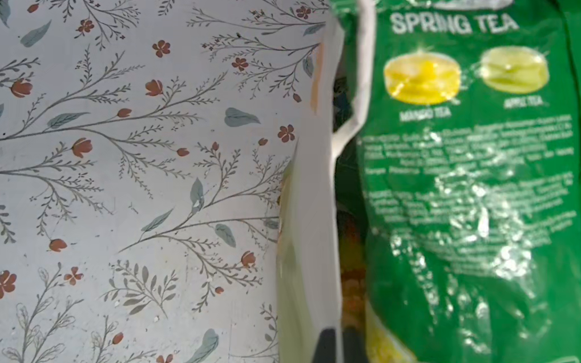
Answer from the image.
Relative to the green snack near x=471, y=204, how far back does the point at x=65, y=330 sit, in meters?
Roughly 0.217 meters.
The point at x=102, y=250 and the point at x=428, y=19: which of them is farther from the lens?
The point at x=102, y=250.
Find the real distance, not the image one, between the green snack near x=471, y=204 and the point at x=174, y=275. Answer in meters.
Roughly 0.274 meters.
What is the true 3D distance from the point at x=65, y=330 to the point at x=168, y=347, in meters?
Roughly 0.073 meters.
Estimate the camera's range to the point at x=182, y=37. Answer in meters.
Roughly 0.378 meters.
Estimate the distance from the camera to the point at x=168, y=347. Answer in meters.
Roughly 0.315 meters.
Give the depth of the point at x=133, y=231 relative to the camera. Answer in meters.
Roughly 0.333 meters.
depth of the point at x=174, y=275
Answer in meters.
Roughly 0.327 meters.
